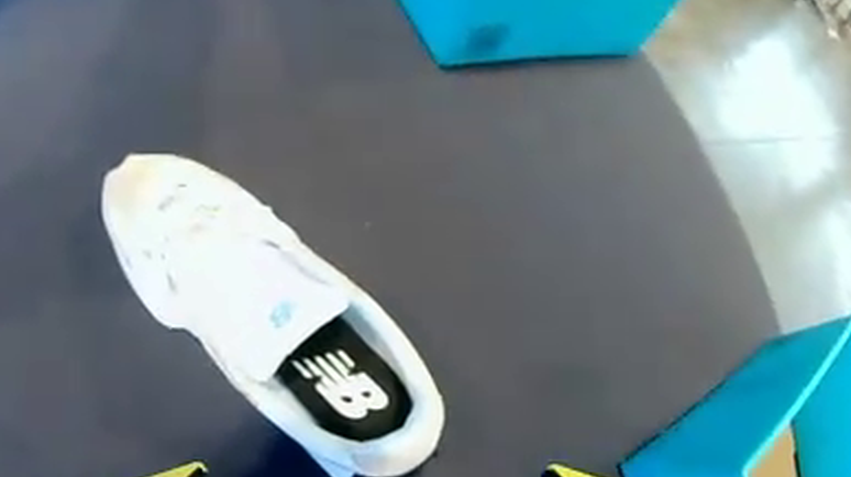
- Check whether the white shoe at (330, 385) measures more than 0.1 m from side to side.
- No.
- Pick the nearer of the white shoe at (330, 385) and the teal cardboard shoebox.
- The white shoe.
